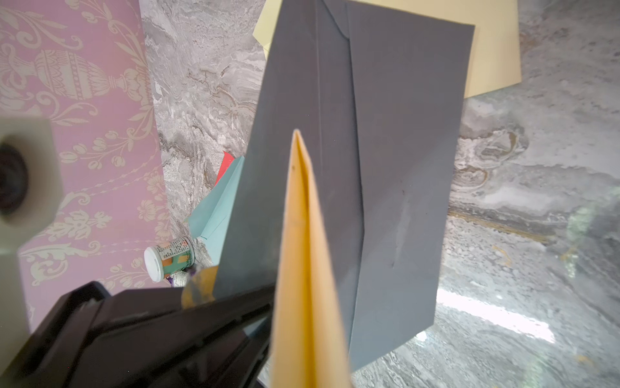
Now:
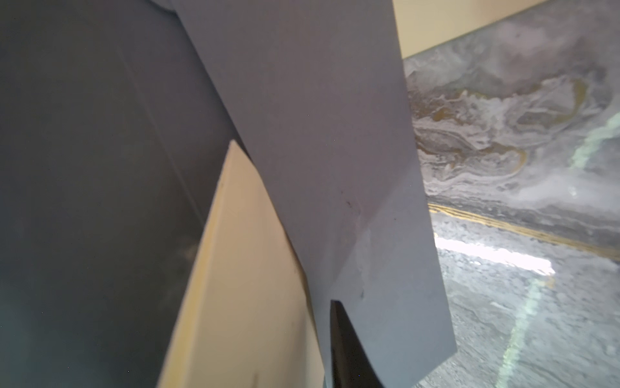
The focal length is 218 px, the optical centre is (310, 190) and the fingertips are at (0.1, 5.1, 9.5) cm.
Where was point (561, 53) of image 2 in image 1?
[501, 117]
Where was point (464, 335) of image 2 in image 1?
[452, 313]
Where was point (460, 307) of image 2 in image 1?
[449, 287]
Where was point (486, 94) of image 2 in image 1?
[463, 136]
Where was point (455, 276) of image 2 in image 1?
[445, 261]
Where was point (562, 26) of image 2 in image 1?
[501, 104]
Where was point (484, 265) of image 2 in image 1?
[465, 251]
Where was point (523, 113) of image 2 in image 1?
[484, 149]
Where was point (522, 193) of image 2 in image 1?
[487, 198]
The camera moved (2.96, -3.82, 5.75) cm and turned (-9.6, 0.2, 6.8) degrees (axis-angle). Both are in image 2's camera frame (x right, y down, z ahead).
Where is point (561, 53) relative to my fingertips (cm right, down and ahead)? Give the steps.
Same point in image 1: (501, 117)
Lens distortion: small
Corrected for the turn = (501, 117) rotated by (9.6, -0.2, -6.8) degrees = (503, 49)
Shift in x = 503 - 561 = -58 px
Pixels from centre = 503 - 310 = 193 px
Depth = (focal length × move right - pixels from centre × move ahead) / shift = (218 × 2.96 - 193 × 5.75) / (-58) = (645.28 - 1109.75) / (-58) = -464.47 / (-58) = 8.0 cm
Right of the camera ≈ 9.3 cm
Down from the camera ≈ -4.7 cm
From the fingertips = (right, down, depth) - fingertips = (9.3, -4.7, 8.0) - (0.1, 5.1, 9.5) = (9.2, -9.8, -1.5) cm
Between the fingers? no
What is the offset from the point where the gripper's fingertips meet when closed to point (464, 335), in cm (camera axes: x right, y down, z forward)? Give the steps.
Same point in image 1: (452, 313)
Lens distortion: small
Corrected for the turn = (452, 313) rotated by (9.6, -0.2, -6.8) degrees = (452, 253)
Shift in y = 253 - 335 = -82 px
Pixels from centre = 253 - 190 = 63 px
Depth = (focal length × move down - pixels from centre × move ahead) / shift = (218 × (-3.82) - 63 × 5.75) / (-82) = (-832.76 - 362.25) / (-82) = -1195.01 / (-82) = 14.6 cm
Right of the camera ≈ 10.4 cm
Down from the camera ≈ 9.1 cm
From the fingertips = (right, down, depth) - fingertips = (10.4, 9.1, 14.6) - (0.1, 5.1, 9.5) = (10.3, 4.0, 5.1) cm
Between the fingers? no
